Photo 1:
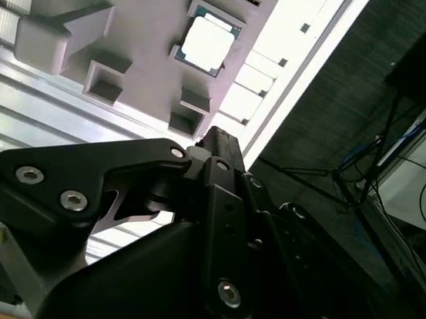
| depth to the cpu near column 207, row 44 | 30.2 centimetres |
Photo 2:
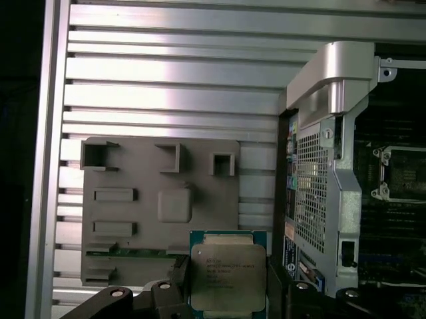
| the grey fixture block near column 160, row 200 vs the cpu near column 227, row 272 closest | the cpu |
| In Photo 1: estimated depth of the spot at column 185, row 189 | 11.3 centimetres |
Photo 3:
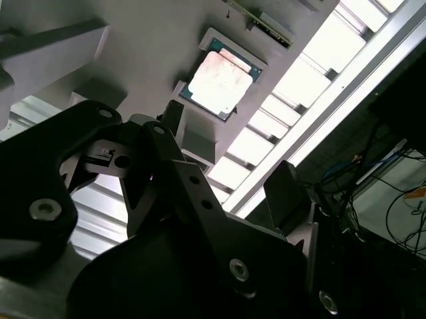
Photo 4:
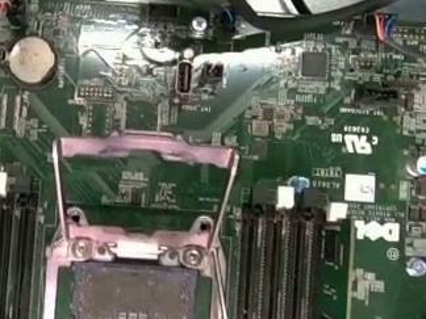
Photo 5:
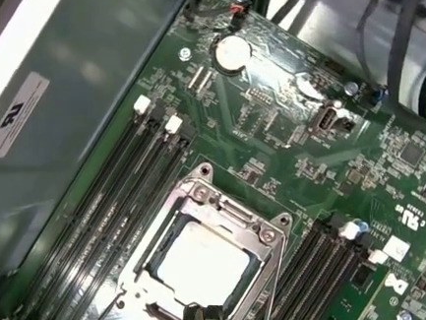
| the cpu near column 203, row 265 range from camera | 22.5 centimetres |
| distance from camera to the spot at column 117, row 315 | 22.8 centimetres |
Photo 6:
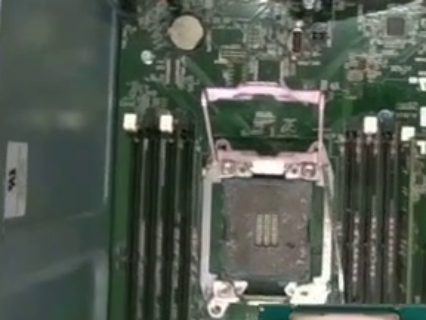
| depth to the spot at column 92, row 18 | 32.2 centimetres |
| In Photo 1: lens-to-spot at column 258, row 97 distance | 35.6 centimetres |
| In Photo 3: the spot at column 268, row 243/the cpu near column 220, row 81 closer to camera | the spot at column 268, row 243 |
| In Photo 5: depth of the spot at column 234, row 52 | 23.0 centimetres |
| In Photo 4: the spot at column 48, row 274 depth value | 21.1 centimetres |
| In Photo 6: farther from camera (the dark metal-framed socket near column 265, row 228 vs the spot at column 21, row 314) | the dark metal-framed socket near column 265, row 228 |
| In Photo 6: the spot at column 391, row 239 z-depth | 33.0 centimetres |
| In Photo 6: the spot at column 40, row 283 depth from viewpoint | 28.0 centimetres |
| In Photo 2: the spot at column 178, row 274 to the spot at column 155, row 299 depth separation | 2.9 centimetres |
